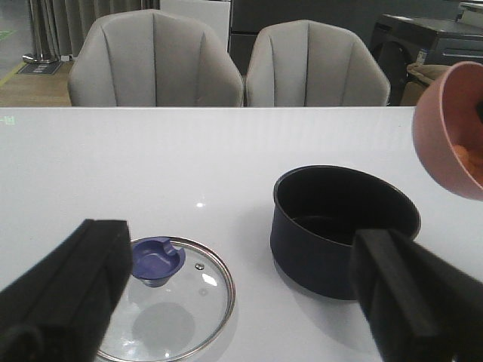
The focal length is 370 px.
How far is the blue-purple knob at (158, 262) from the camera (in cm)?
40.8
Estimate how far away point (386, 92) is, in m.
1.18
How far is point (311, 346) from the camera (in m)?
0.37
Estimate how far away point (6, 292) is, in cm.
7.3
